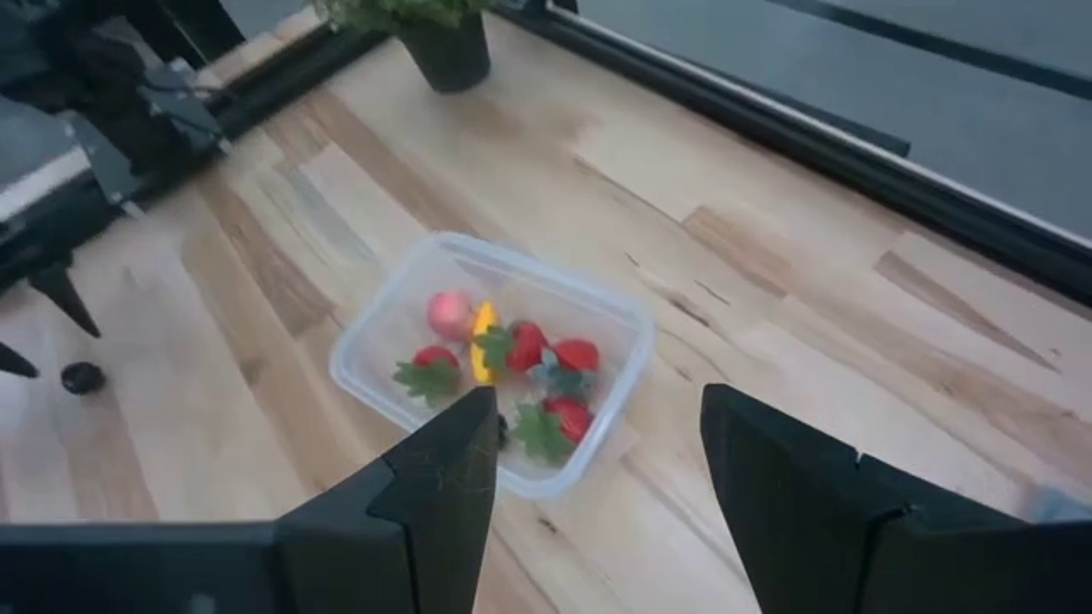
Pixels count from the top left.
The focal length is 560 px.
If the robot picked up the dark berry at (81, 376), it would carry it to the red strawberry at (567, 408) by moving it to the right in the frame.
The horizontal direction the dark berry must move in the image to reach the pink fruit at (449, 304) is right.
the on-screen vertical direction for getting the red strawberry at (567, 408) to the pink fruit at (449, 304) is up
